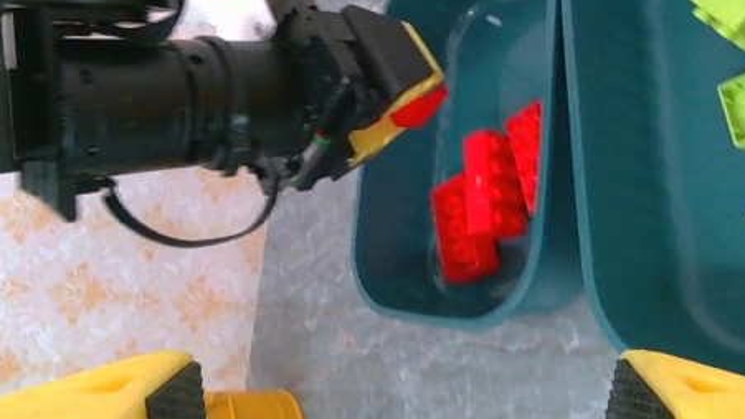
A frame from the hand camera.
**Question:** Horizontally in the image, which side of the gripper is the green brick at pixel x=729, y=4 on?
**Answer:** right

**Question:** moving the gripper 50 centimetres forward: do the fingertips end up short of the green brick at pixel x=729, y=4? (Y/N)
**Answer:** N.

